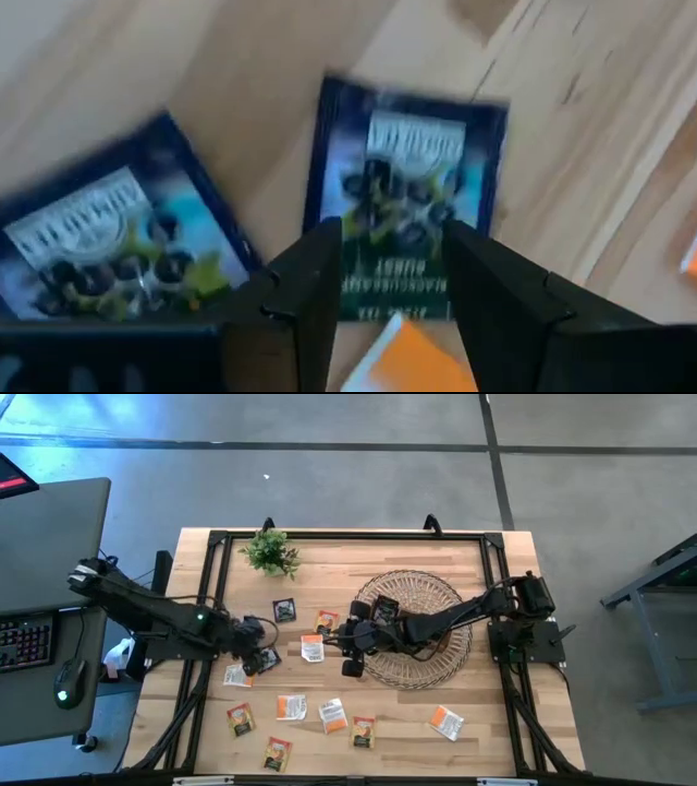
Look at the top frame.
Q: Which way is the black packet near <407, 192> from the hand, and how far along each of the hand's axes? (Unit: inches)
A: 0.1 inches to the right, 0.2 inches up, 0.9 inches forward
